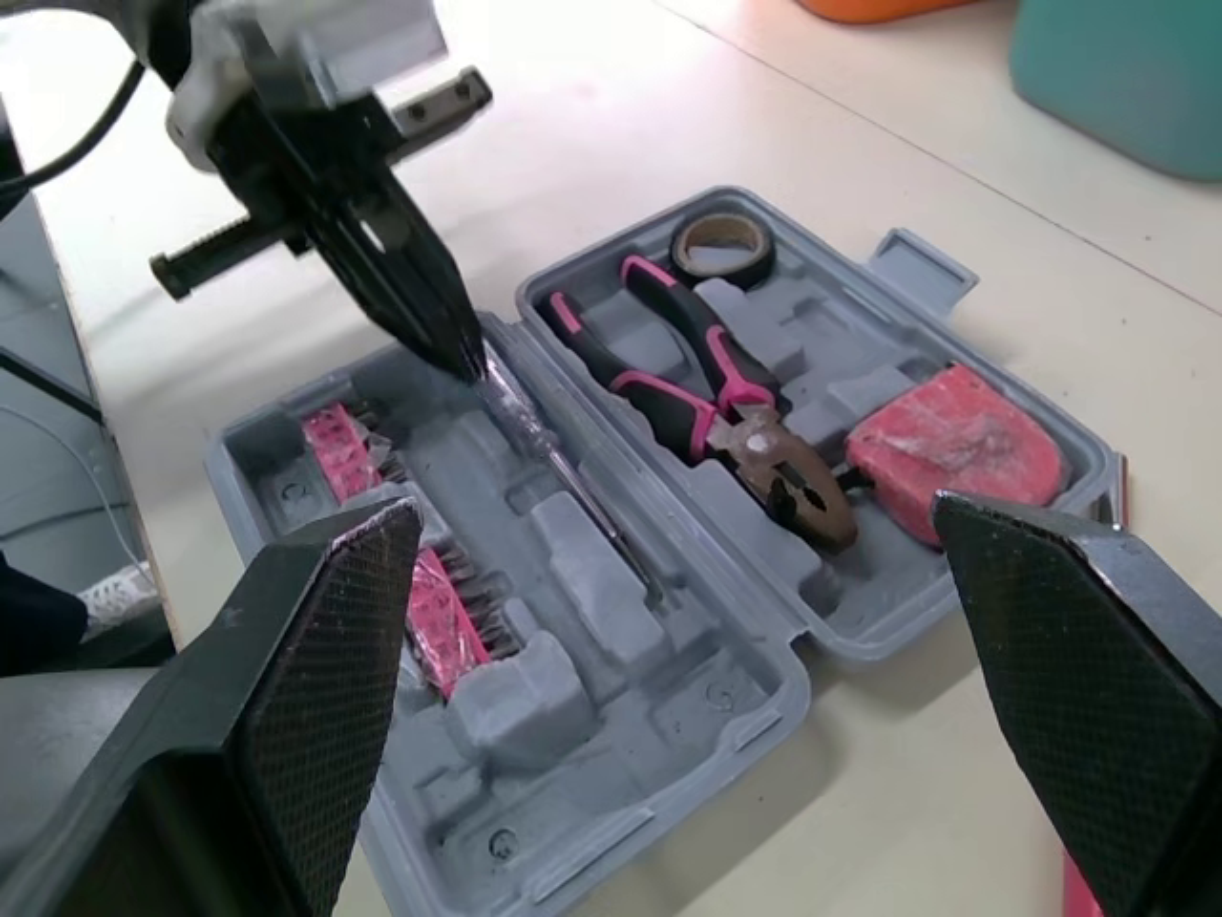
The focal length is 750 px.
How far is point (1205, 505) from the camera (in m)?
0.231
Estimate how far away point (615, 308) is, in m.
0.308
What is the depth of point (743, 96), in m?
0.416
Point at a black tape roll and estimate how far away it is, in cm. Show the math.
Pixel: (732, 234)
Opposite edges: (671, 251), (774, 251)
Span in the image = 774 − 671 = 103 px
Actual span ≈ 4.3 cm
Depth = focal length × actual span / span in the image = 750 × 4.3 / 103 = 31.3 cm
